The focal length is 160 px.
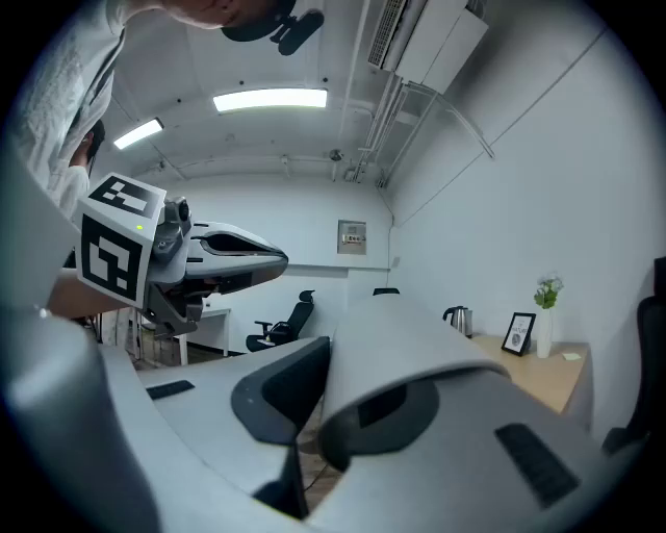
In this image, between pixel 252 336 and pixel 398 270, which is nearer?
pixel 252 336

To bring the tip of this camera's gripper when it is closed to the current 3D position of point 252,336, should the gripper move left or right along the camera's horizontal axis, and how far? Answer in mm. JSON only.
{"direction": "left", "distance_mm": 997}

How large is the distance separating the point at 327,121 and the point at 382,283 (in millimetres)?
2457

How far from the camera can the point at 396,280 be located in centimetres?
225.2

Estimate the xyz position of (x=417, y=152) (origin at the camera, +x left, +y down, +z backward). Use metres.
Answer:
(-1.060, -1.412, -1.643)

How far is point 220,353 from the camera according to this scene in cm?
190.9

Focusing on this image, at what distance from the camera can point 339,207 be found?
242.4 centimetres

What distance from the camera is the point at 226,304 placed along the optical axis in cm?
207.0

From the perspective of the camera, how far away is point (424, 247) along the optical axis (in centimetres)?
168.1

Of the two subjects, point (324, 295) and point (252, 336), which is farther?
point (324, 295)

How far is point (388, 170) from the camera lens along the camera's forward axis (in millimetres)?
2249

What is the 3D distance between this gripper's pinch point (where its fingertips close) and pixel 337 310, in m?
2.202

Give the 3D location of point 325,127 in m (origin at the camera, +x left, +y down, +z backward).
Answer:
(0.141, -1.897, -1.812)

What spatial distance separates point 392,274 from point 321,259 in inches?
43.22

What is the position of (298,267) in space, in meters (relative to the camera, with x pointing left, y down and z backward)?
(0.542, 0.067, -2.265)

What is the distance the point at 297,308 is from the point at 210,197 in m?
2.426

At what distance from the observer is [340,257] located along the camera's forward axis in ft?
7.528

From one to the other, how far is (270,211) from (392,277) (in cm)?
214.1

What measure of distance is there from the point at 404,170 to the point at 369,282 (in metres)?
1.746

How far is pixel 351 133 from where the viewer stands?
1893 millimetres

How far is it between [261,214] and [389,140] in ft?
7.172

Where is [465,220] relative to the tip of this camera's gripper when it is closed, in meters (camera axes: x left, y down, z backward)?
(-1.106, -0.409, -0.974)

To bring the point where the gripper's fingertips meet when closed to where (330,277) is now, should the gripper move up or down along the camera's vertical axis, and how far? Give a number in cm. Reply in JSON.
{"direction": "down", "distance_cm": 16.7}

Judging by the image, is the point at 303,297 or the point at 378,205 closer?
the point at 303,297

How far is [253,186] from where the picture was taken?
2327 mm
